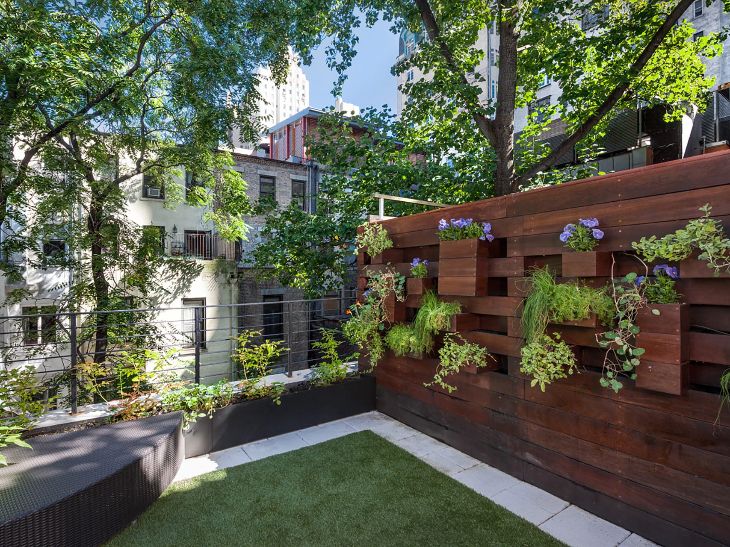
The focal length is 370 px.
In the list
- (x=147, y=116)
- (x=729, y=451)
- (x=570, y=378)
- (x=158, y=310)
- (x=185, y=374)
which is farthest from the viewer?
(x=185, y=374)

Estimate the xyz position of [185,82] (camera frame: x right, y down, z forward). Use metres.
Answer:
(-3.01, -3.20, 6.04)

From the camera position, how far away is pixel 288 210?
23.2 ft

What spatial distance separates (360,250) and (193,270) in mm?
8184

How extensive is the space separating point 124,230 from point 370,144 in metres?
5.62

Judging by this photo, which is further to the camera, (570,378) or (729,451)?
(570,378)

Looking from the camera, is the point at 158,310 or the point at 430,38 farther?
the point at 430,38

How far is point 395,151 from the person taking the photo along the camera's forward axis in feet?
21.9

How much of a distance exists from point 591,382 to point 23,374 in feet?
12.7

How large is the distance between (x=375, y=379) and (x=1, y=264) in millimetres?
7053

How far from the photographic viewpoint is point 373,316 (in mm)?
3605

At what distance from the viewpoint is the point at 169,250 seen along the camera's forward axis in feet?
38.0

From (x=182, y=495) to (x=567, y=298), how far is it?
2689 mm

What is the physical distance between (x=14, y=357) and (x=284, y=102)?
79.5m

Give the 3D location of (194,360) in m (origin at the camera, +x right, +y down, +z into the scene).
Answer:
(-1.50, 0.76, 3.16)

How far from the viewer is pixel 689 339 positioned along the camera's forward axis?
72.7 inches

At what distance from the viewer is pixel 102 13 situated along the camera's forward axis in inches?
217

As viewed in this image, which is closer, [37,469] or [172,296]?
[37,469]

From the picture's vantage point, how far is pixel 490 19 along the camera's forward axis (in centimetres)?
656

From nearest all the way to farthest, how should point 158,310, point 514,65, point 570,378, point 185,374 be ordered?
point 570,378
point 158,310
point 514,65
point 185,374

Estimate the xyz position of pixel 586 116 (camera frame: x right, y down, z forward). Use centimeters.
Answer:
(380, -272, 657)

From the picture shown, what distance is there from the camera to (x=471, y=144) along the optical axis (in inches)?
286

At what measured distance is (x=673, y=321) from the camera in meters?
1.81
